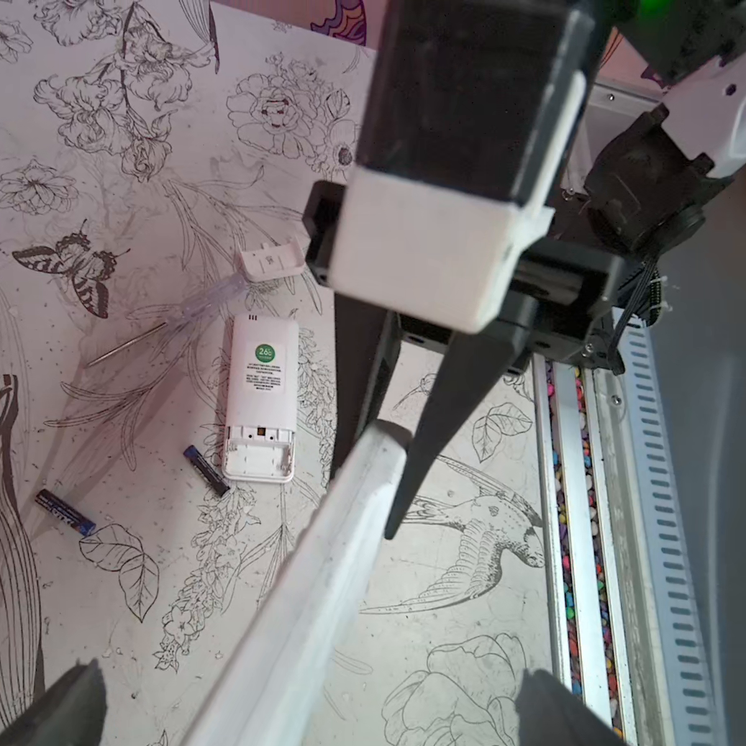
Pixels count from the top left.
Which side should the gripper move toward to increase its distance from the opened white remote seen at (257, 390)? -> right
If someone slid the opened white remote seen at (257, 390) over to the cover plate seen at (272, 264), would it travel up or down in the frame? -> up
Relative to the gripper, is the cover plate seen at (272, 264) on the left side? -> yes
